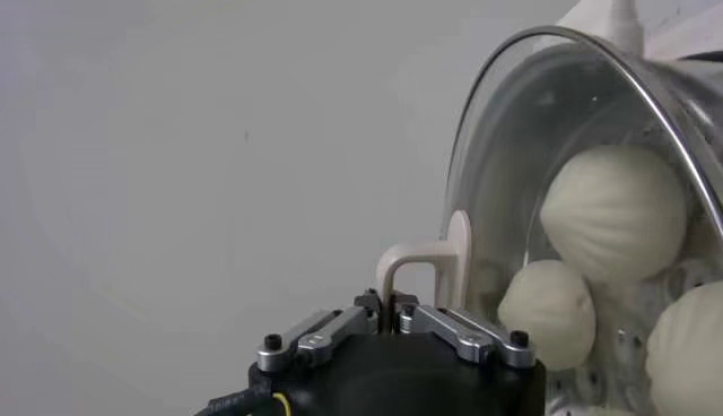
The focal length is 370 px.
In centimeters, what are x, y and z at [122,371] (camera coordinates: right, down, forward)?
(-33.0, 21.7, 49.9)

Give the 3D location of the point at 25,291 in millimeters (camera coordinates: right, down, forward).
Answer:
(-458, 107, 496)

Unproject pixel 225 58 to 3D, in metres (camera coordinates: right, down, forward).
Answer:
(-0.184, -0.202, 0.487)

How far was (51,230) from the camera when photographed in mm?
494

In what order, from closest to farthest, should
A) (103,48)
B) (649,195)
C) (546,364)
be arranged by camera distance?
(649,195), (546,364), (103,48)

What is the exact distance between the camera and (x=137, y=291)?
49.7 cm

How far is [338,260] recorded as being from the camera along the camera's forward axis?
50.0 cm

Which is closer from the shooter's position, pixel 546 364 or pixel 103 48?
pixel 546 364

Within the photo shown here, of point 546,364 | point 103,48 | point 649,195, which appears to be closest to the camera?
point 649,195

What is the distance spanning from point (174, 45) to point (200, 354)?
16.22 inches

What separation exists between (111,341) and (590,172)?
58.8cm

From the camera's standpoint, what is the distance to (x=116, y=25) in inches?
19.10

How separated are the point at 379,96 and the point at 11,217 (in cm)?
51.7

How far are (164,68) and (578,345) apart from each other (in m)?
0.549

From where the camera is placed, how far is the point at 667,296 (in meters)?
0.194

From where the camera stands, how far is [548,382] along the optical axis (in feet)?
0.960

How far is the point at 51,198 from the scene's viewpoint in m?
0.493

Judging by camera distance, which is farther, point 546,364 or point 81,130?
point 81,130

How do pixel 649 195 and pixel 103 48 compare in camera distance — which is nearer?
pixel 649 195

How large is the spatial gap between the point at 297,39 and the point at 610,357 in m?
0.476

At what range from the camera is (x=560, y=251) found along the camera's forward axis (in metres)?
0.218

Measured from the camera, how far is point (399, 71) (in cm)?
49.4
